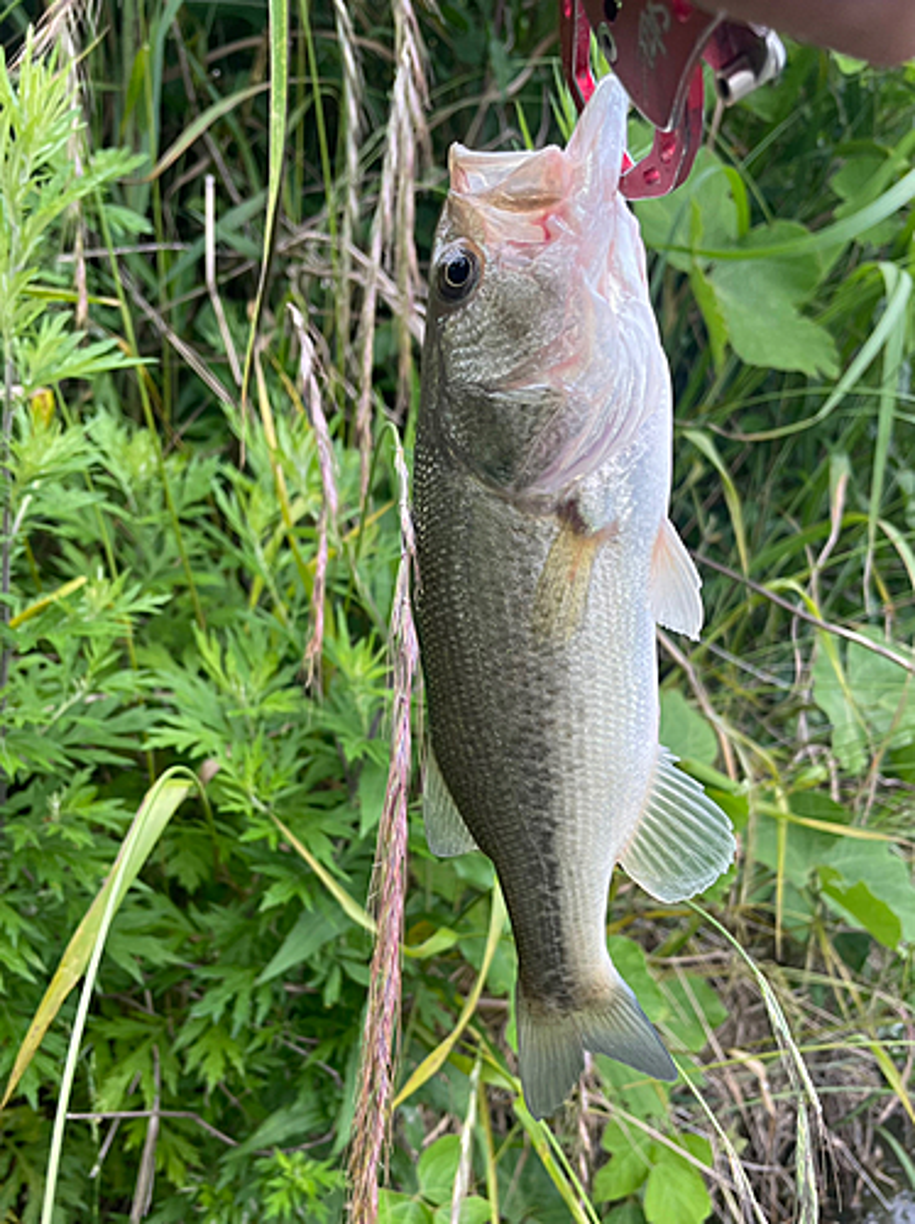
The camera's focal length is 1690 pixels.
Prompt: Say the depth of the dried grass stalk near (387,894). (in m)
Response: 0.526 m, roughly.

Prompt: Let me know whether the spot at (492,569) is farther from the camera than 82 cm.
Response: no

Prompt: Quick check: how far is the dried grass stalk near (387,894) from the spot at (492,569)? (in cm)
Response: Estimated: 10.7 cm.

